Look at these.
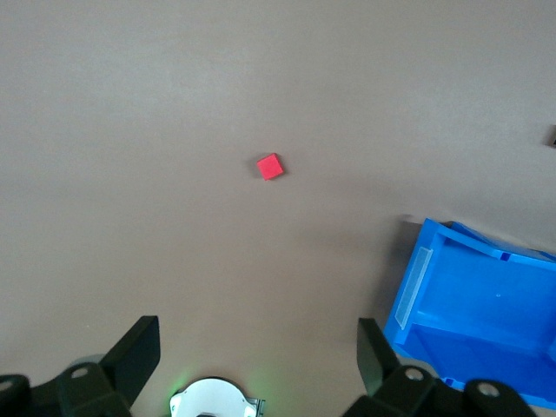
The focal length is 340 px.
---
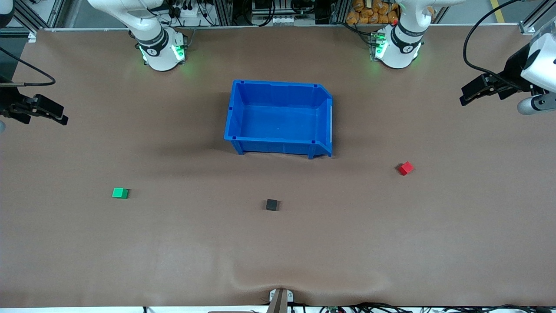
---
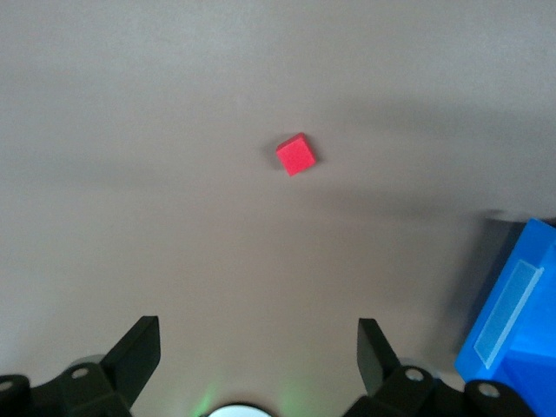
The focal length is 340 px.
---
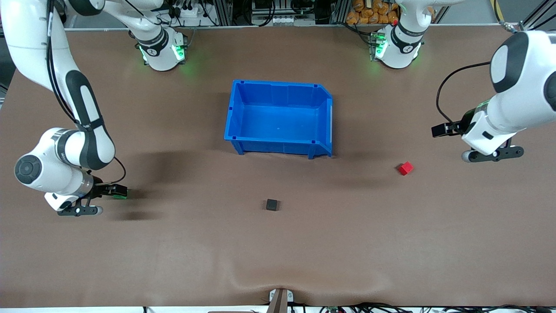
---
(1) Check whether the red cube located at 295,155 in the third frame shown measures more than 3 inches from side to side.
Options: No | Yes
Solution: No
